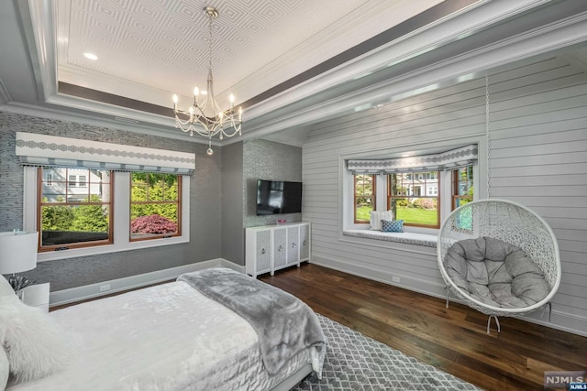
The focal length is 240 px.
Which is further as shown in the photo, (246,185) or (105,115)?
(246,185)

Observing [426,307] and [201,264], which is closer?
[426,307]

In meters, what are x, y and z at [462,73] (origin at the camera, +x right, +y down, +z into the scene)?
(1.46, -1.05, 2.07)

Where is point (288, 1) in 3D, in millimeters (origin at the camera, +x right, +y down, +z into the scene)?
(-43, -1661, 2047)

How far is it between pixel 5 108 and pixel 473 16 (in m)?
4.83

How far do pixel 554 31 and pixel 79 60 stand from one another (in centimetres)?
454

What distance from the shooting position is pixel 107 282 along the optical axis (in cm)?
352

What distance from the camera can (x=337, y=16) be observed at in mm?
2260

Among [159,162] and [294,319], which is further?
[159,162]

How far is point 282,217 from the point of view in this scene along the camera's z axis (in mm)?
5070

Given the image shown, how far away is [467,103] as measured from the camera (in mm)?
3232

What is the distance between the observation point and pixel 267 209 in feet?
14.9

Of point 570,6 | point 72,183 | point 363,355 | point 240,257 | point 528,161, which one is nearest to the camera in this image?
point 570,6

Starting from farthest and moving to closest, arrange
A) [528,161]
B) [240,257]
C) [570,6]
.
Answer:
1. [240,257]
2. [528,161]
3. [570,6]

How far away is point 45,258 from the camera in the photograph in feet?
10.1

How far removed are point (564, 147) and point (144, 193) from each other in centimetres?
558

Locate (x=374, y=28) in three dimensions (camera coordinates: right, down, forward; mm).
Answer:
(740, -1522, 2186)

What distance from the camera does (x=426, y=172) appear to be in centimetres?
438

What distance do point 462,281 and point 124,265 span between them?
4.56 meters

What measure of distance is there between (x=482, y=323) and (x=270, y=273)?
3106mm

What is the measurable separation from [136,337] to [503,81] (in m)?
4.47

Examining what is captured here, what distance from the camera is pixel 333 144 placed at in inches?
188

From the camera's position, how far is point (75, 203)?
11.0ft
